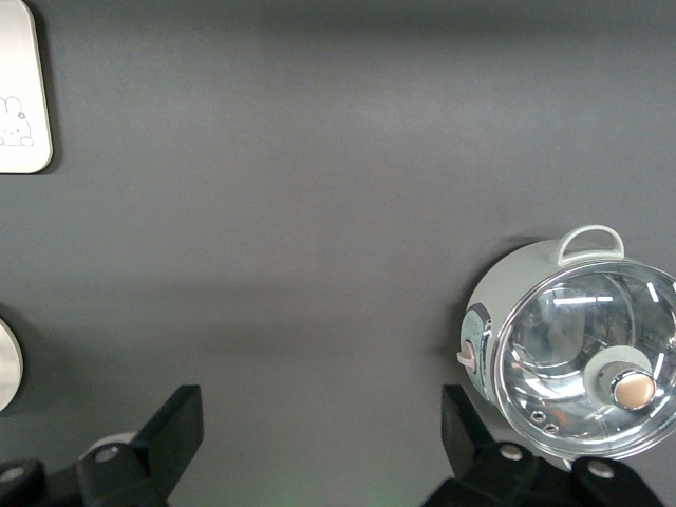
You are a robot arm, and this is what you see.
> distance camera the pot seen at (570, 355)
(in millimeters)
Roughly 540 millimeters
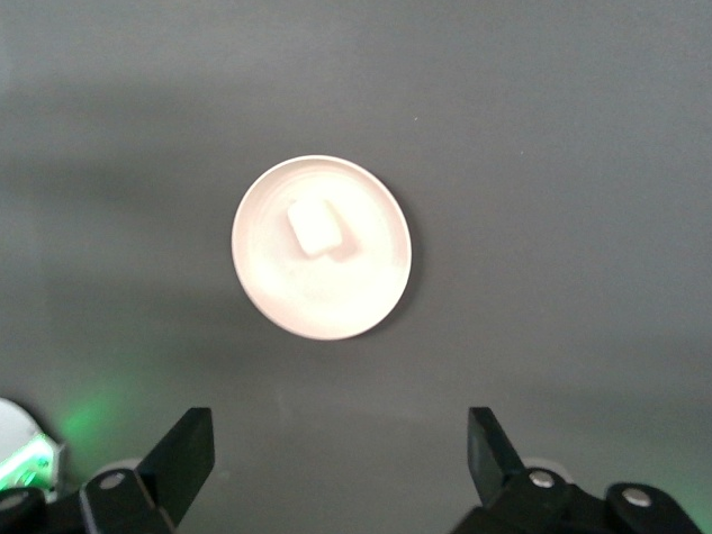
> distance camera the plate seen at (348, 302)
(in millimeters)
Roughly 477 millimeters
